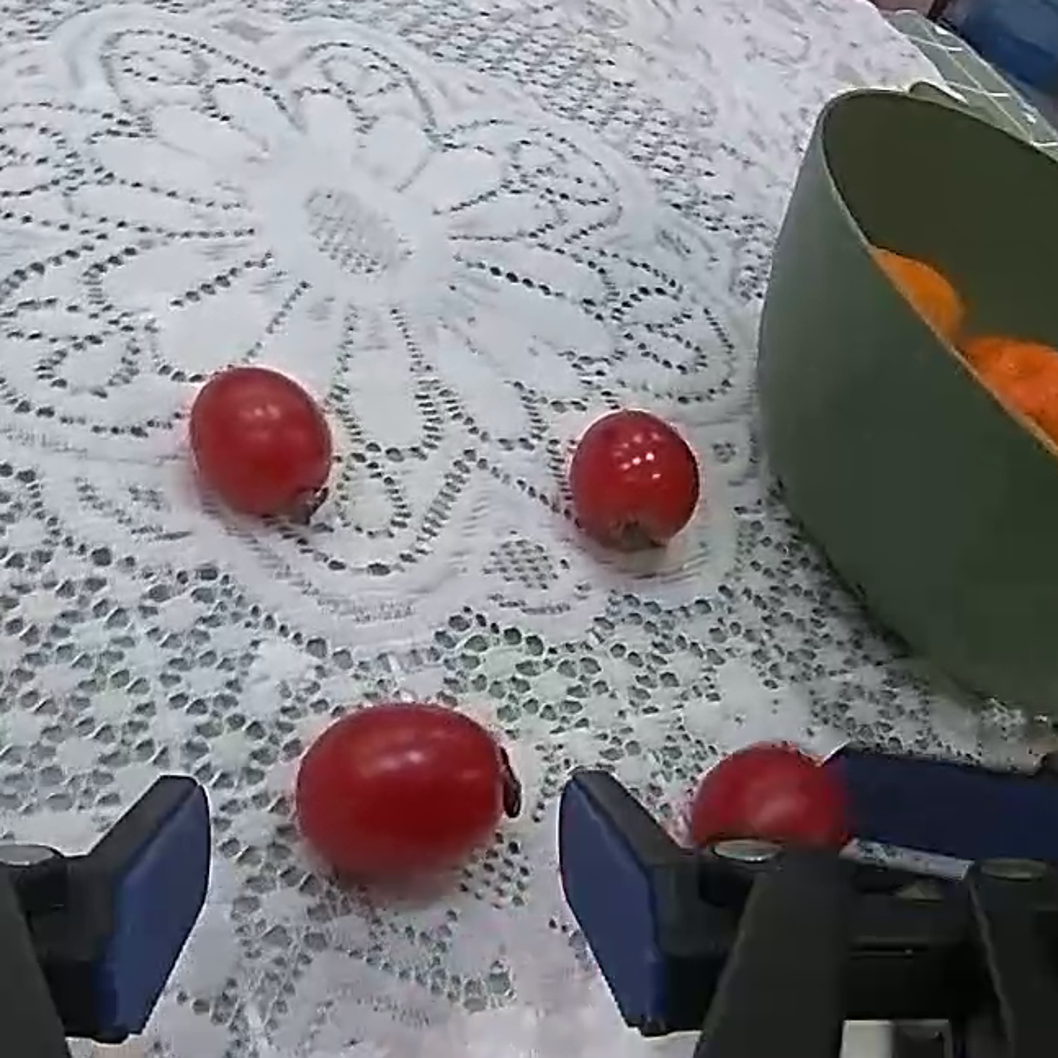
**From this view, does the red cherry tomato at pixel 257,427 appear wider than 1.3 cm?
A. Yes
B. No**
A

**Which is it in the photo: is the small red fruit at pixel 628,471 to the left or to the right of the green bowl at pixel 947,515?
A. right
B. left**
B

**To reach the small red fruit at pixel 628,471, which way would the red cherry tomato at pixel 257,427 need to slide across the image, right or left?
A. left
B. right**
B

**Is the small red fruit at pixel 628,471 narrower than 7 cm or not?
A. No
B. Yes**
B

